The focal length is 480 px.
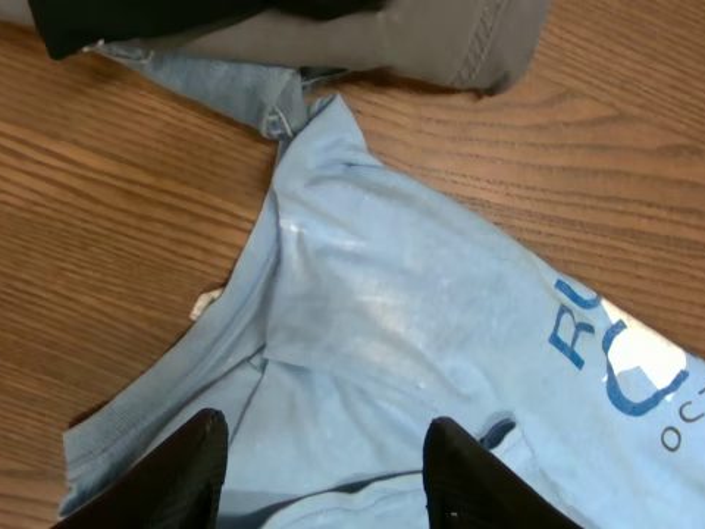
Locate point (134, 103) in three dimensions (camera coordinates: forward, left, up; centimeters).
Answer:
(23.3, 11.0, 8.1)

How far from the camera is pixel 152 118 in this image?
0.772 ft

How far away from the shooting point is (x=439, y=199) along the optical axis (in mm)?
246

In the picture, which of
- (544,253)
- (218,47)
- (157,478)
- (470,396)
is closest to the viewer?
(157,478)

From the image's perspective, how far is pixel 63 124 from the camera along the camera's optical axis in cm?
22.9

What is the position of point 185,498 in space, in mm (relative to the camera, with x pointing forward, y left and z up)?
(70, 25, -35)

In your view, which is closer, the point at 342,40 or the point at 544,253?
the point at 342,40

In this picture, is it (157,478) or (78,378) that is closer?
(157,478)

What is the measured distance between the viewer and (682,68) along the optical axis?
278 mm

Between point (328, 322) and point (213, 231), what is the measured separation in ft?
0.25

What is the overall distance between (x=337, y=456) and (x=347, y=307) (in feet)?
0.25

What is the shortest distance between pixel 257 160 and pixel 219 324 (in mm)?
86

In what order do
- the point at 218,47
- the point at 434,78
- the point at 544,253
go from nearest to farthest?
the point at 218,47, the point at 434,78, the point at 544,253

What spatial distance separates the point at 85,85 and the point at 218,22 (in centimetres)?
9.4

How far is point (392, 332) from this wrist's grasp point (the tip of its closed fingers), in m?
0.15

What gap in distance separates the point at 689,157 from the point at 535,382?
159 millimetres

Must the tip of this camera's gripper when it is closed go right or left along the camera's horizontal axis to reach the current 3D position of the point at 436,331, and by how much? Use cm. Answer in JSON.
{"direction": "right", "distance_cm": 4.8}

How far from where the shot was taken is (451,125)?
0.849 feet

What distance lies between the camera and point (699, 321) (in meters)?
0.29

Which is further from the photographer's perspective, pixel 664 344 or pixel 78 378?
pixel 664 344

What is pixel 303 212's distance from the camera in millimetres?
230

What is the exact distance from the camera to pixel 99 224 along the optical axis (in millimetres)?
234

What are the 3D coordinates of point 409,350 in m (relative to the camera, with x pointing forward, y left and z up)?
(0.242, -0.028, -0.043)

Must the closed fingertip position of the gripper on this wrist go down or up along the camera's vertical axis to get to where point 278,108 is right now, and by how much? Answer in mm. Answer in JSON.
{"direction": "up", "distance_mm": 103}

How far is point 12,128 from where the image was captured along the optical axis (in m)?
0.23

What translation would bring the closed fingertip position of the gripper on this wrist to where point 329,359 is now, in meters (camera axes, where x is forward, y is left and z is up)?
(0.142, 0.006, -0.013)

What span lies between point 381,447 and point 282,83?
0.18 meters
